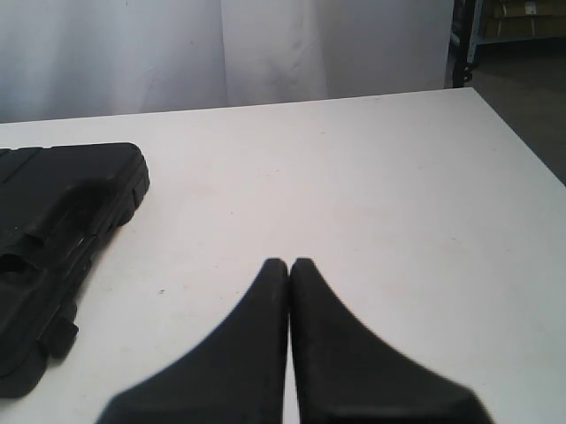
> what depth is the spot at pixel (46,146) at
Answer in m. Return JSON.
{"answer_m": 0.622}
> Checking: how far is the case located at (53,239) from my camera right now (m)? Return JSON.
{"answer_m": 0.379}
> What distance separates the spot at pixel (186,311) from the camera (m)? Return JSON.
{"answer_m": 0.350}
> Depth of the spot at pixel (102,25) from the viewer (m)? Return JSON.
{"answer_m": 0.746}
